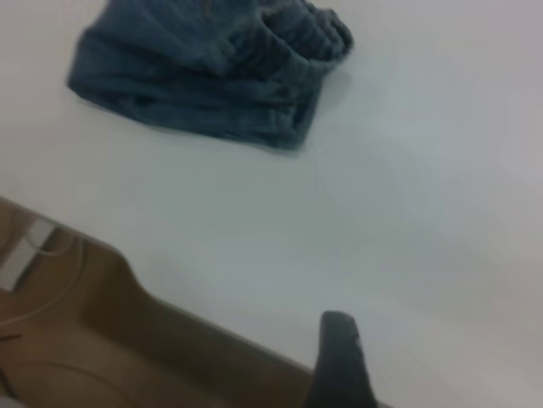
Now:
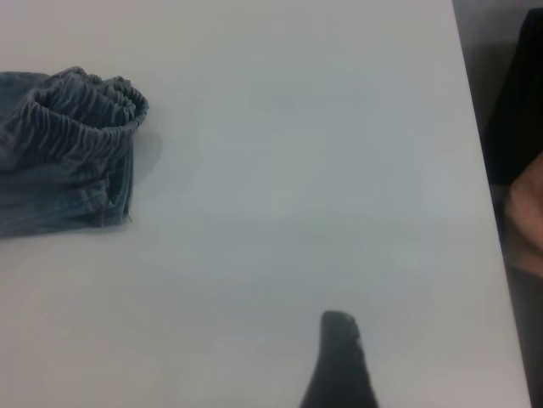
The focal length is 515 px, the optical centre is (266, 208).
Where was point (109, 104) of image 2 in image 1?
[323, 38]
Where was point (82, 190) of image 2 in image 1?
[272, 111]
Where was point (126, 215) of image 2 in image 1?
[302, 143]
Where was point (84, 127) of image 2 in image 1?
[294, 55]
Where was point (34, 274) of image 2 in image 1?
[213, 173]
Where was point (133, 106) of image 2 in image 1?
[342, 44]
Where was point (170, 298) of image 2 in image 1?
[322, 232]
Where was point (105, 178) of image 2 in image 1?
[294, 105]
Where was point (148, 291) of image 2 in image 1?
[304, 219]
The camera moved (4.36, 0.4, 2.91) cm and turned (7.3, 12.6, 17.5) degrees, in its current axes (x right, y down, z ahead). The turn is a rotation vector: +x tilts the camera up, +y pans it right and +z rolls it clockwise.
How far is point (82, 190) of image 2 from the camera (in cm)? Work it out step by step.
Match in image 1: (272, 111)
Lens distortion: small
Corrected for the turn = (272, 111) rotated by (-7.3, -12.6, -17.5) degrees = (139, 195)
Shift in x = 139 - 82 = 57 px
Pixels from centre = 139 - 266 = -127 px
Depth = (focal length · move right - pixels from centre · move ahead) / shift = (515 · 4.36 - (-127) · 2.91) / 57 = (2245.4 - (-369.57)) / 57 = 2614.97 / 57 = 45.9 cm
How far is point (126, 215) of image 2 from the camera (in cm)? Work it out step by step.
Match in image 1: (302, 143)
Lens distortion: small
Corrected for the turn = (302, 143) rotated by (-7.3, -12.6, -17.5) degrees = (178, 217)
Shift in x = 178 - 126 = 52 px
Pixels from centre = 178 - 266 = -88 px
Depth = (focal length · move right - pixels from centre · move ahead) / shift = (515 · 4.36 - (-88) · 2.91) / 52 = (2245.4 - (-256.08)) / 52 = 2501.48 / 52 = 48.1 cm
